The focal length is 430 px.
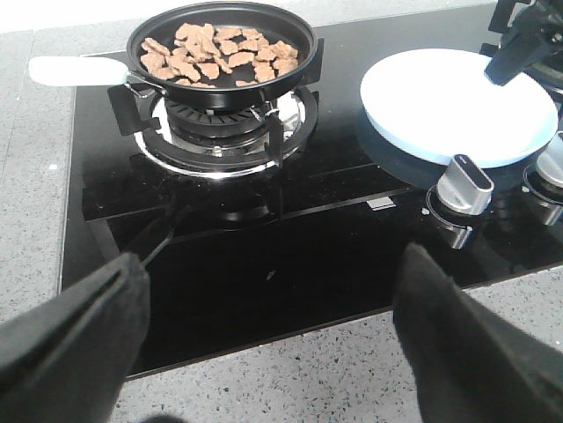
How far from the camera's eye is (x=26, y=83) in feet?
1.64

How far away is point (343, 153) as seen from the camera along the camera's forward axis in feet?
1.34

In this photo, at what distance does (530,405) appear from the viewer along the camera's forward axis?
0.06 m

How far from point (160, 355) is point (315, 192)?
0.582ft

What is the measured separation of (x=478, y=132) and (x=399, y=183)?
0.367ft

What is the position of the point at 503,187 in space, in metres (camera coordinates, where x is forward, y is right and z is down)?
(0.376, 0.192, -0.004)

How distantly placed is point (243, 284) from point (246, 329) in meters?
0.03

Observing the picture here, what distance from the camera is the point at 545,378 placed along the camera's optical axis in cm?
6.4

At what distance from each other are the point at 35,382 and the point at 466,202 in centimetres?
32.7

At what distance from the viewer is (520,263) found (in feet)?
1.06

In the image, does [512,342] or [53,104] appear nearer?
[512,342]

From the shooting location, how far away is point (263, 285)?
0.31 meters

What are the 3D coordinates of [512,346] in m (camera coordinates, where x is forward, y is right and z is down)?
(0.071, 0.037, 0.025)

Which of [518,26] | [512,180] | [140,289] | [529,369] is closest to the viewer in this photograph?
[529,369]

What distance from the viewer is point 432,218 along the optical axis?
1.157 ft

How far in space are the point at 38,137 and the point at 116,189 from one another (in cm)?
12.4

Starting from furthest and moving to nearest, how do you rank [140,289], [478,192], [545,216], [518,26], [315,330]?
[518,26], [545,216], [478,192], [315,330], [140,289]

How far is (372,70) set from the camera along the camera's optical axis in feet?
1.51

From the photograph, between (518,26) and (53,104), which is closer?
(518,26)

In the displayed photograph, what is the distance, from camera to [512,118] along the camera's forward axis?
0.43 metres

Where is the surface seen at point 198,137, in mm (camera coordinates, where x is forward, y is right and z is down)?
(396, -77, -50)

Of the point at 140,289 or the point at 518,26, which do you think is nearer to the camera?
the point at 140,289

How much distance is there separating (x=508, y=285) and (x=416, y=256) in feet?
0.83
